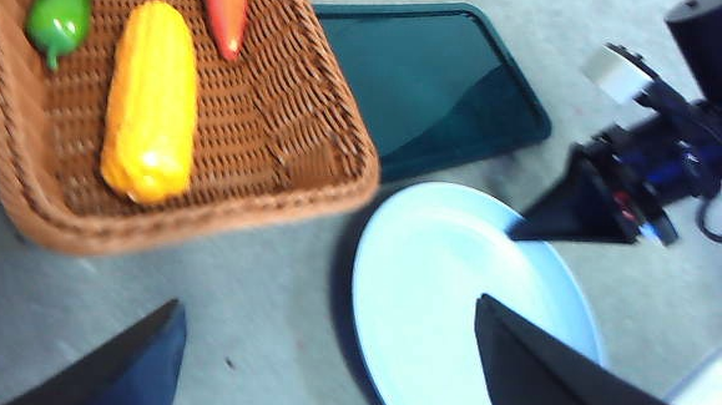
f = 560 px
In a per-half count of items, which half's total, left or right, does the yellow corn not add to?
right
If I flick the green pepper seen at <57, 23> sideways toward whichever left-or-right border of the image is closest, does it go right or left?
left
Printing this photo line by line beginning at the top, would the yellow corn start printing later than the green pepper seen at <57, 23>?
yes
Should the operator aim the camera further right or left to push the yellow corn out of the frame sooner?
right
